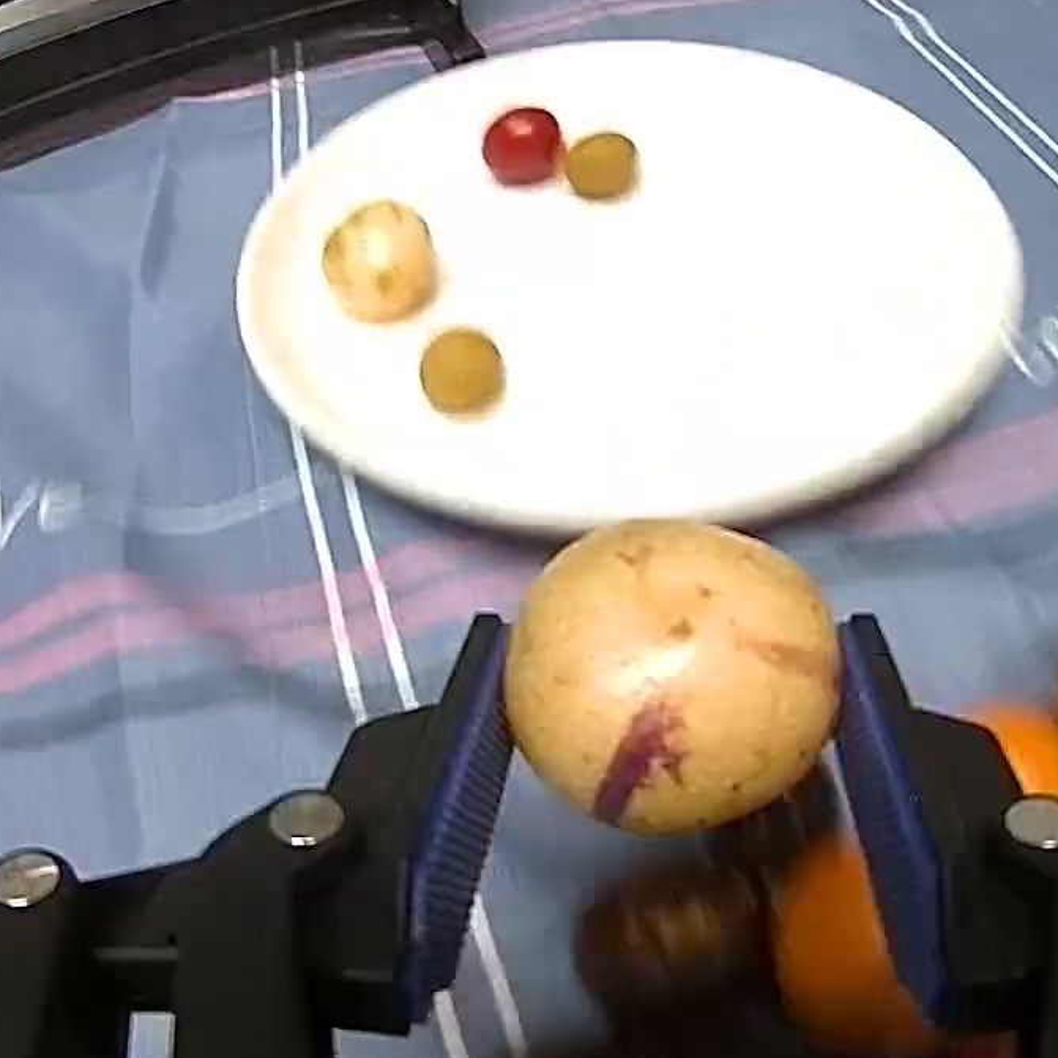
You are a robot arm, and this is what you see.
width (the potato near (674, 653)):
3.8 centimeters
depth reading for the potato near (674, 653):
10.0 centimeters
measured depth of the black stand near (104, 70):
40.1 centimeters
